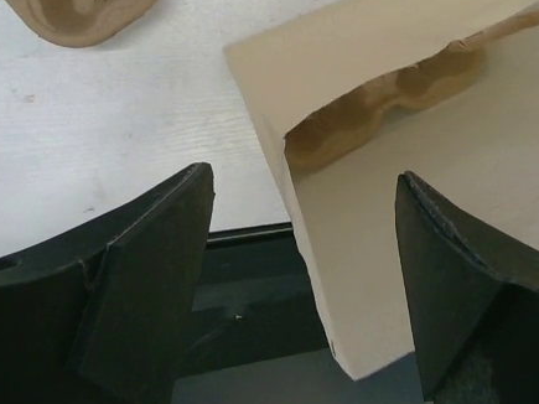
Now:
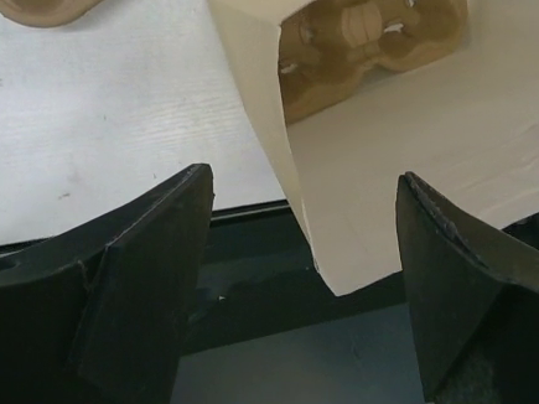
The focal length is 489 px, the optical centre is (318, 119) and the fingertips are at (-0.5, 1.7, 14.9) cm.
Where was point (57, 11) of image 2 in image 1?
[89, 32]
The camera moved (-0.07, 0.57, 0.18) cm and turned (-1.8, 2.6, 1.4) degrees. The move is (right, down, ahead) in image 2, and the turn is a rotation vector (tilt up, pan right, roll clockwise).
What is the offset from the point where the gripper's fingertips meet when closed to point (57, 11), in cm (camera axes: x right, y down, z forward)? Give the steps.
In image 1: (89, 32)
Lens distortion: small
With the camera's turn undone = (89, 32) rotated by (1.8, -2.6, -1.4) degrees = (58, 20)
Disparity in y = 20 - 11 = 9 px, too small to triangulate
Depth by eye ≈ 33.0 cm
Right of the camera ≈ -17.8 cm
Down from the camera ≈ -7.4 cm
Offset = (right, down, depth) - fingertips = (-17.8, -7.4, 33.0) - (-0.5, 1.7, 14.9) = (-17.3, -9.1, 18.1) cm
Between the fingers? no
